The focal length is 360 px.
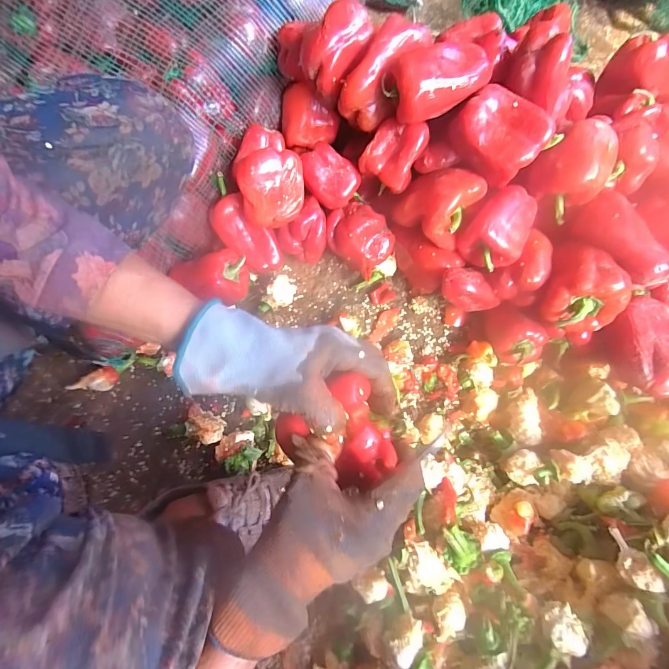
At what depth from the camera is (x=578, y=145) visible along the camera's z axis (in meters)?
0.355

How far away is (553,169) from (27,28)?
21.97 inches

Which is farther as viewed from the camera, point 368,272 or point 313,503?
point 368,272

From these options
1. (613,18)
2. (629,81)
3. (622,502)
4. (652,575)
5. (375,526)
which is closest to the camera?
(375,526)

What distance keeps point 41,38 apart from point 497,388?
2.093 ft

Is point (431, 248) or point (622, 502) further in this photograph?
point (431, 248)

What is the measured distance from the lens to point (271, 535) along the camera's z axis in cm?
22.8

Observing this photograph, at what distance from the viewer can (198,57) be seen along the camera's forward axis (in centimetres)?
41.2

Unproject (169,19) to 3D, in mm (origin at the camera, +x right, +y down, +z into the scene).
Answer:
(-181, -347, 393)

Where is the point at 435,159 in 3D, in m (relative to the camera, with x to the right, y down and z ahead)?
(0.121, -0.209, 0.427)

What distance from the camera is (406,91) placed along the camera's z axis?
363 mm

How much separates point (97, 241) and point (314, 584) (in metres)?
0.257

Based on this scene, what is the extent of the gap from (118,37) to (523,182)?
47.6 centimetres

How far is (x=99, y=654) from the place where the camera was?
4.70 inches

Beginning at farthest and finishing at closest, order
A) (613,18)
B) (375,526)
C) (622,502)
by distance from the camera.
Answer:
(613,18) > (622,502) > (375,526)

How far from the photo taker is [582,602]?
32.5 cm

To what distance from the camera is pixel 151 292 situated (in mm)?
235

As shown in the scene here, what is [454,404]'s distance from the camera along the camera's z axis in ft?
1.508

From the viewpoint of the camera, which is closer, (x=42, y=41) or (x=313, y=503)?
(x=313, y=503)

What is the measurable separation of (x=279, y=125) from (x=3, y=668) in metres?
0.577

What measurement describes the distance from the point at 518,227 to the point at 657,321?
18.1 centimetres

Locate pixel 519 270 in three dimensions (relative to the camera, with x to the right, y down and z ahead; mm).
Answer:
(218, -75, 419)

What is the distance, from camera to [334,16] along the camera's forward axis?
36.5 centimetres
